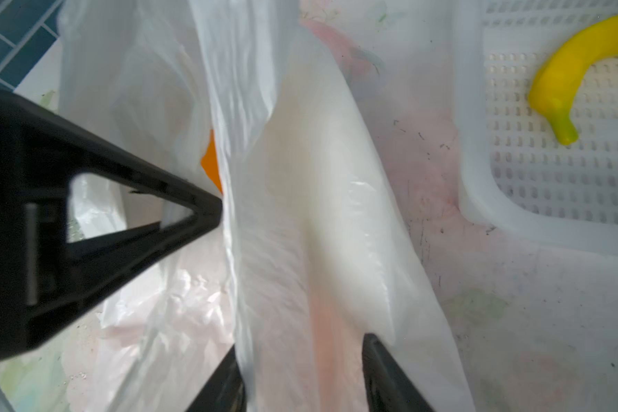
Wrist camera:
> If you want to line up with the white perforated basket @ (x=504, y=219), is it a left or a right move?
right
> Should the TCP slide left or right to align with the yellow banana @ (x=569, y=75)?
right
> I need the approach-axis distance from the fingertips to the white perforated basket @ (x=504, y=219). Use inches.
about 1.8 in
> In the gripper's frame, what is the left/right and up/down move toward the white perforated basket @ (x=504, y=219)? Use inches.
4.2 in right, 1.2 in up
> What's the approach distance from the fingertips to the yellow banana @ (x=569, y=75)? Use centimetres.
about 17.6 cm
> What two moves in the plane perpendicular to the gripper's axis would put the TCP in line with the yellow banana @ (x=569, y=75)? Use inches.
9.4 in right, 3.8 in up
